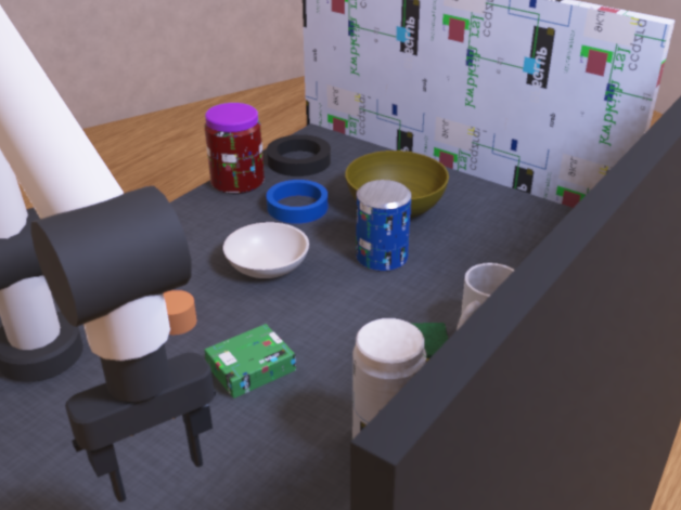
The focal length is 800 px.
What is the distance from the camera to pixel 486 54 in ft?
4.06

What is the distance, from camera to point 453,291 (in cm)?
108.6

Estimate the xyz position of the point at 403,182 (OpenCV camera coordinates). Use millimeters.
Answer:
(103, -118, 1305)

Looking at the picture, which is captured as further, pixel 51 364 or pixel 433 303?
pixel 433 303

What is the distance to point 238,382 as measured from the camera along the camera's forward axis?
0.91 metres

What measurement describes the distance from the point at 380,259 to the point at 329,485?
0.38 meters

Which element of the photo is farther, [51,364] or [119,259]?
[51,364]

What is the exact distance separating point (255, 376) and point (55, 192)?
0.42m

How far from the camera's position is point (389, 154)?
1.30m

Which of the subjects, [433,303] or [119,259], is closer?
[119,259]

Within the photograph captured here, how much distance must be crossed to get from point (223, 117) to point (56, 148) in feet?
2.29

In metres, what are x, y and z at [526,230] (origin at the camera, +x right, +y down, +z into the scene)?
(0.283, -0.038, 1.215)

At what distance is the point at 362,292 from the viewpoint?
108.6 cm

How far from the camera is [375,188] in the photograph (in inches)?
43.23

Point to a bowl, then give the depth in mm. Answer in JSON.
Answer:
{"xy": [266, 249], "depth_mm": 1164}

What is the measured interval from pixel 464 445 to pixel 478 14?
0.99 m

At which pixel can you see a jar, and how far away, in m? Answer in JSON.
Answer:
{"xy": [234, 147], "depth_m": 1.255}

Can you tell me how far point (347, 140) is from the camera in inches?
57.86

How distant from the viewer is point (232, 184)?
50.83 inches
